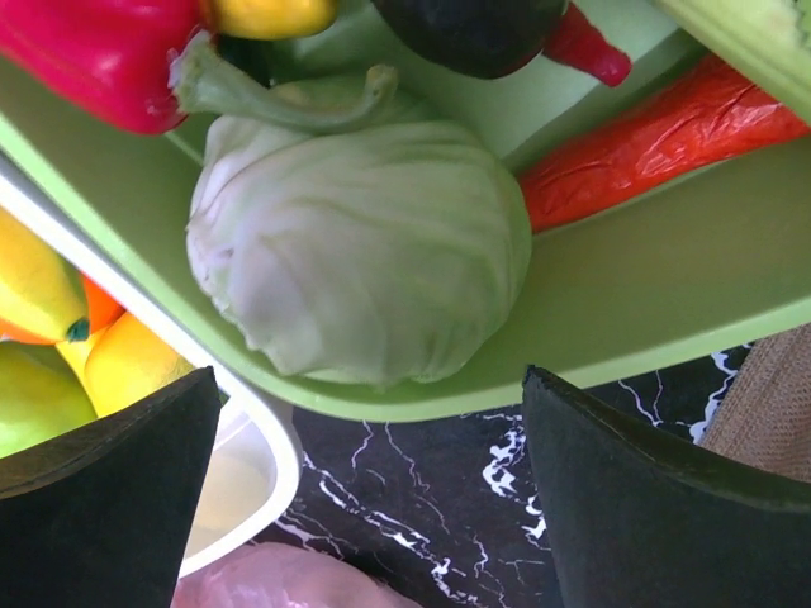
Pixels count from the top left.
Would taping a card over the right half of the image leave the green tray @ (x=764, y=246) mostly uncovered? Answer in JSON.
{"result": "no"}

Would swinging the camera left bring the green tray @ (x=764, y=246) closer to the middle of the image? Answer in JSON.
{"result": "no"}

